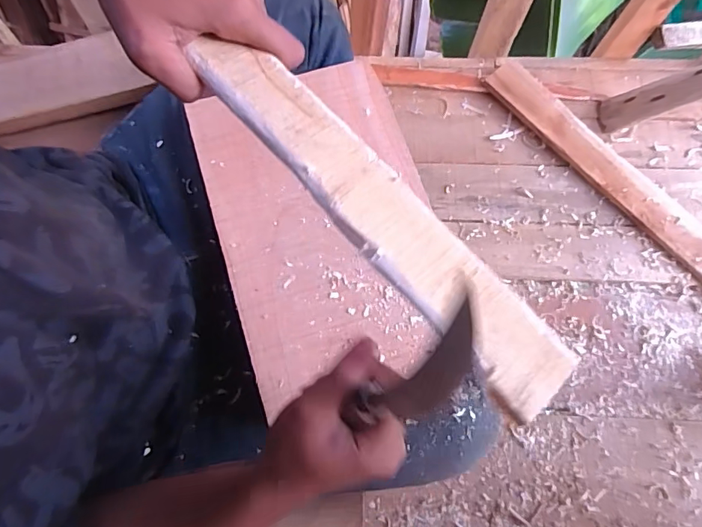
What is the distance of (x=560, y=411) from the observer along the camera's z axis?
626mm

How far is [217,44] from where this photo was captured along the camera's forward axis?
284 millimetres

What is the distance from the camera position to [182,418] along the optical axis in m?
0.470

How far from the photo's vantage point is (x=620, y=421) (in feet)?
2.040

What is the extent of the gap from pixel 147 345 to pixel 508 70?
0.655 metres

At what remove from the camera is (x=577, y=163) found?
0.709 m

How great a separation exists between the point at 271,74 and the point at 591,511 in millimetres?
615

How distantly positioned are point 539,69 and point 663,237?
31.9 centimetres

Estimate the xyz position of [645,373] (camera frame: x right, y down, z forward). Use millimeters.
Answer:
(391, 146, 640)

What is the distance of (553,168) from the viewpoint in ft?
2.379

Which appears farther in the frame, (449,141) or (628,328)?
(449,141)

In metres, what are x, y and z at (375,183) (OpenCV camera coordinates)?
(0.014, -0.044, 0.262)

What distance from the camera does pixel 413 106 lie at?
75.7 centimetres

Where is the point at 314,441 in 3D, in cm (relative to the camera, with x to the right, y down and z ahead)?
(-2.1, 10.0, 27.2)

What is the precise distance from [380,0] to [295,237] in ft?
1.386

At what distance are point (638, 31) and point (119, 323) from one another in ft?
2.644

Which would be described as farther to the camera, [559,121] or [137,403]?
[559,121]

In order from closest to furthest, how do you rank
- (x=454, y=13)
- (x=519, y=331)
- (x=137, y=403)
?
(x=519, y=331) < (x=137, y=403) < (x=454, y=13)

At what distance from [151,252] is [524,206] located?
517 millimetres

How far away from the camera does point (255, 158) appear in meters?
0.478

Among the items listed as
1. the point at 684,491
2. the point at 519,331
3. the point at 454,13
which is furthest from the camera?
the point at 454,13

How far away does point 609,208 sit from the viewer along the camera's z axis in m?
0.706

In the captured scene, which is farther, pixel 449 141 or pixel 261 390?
pixel 449 141
